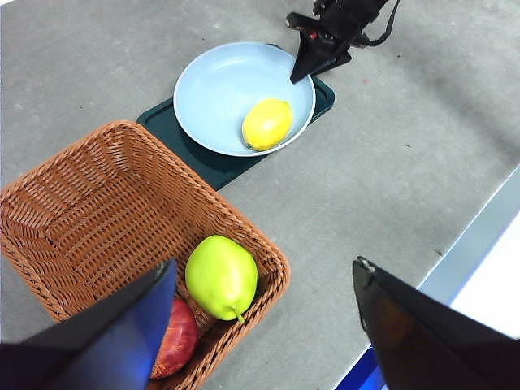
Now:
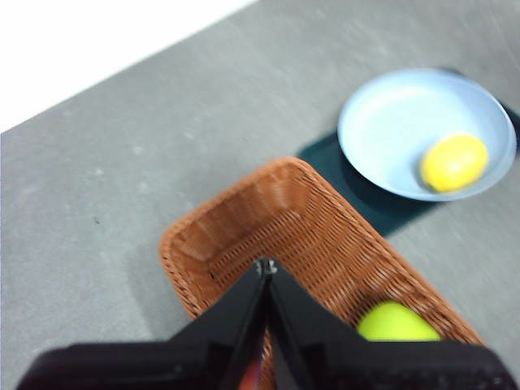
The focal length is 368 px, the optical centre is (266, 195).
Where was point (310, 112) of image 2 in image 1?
[149, 80]
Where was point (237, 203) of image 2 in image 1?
[69, 166]
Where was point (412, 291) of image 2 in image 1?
[231, 224]
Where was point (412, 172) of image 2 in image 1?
[237, 133]
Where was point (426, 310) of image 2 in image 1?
[242, 238]
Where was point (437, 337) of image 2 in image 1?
[251, 258]
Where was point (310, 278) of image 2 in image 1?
[150, 229]
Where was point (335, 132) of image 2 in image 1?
[171, 98]
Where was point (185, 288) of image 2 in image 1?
[15, 252]
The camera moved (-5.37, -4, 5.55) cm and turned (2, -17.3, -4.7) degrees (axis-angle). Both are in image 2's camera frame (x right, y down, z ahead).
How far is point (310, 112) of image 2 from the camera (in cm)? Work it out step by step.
Match in image 1: (149, 80)
Lens distortion: small
Without the rotation = (149, 80) rotated by (-2, 17.3, 4.7) degrees = (273, 94)
Parallax in x = 273 - 310 = -37 px
Pixels from centre = 273 - 266 = 7 px
Depth = (focal length · move right - pixels from centre · move ahead) / parallax = (368 · (-5.37) - 7 · 5.55) / (-37) = (-1976.16 - 38.85) / (-37) = -2015.01 / (-37) = 54.5 cm
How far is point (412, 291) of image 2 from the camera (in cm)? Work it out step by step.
Match in image 1: (231, 224)
Lens distortion: small
Without the rotation = (231, 224) rotated by (-2, 17.3, 4.7) degrees = (340, 239)
Parallax in x = 340 - 412 = -72 px
Pixels from centre = 340 - 266 = 74 px
Depth = (focal length · move right - pixels from centre · move ahead) / parallax = (368 · (-5.37) - 74 · 5.55) / (-72) = (-1976.16 - 410.7) / (-72) = -2386.86 / (-72) = 33.2 cm
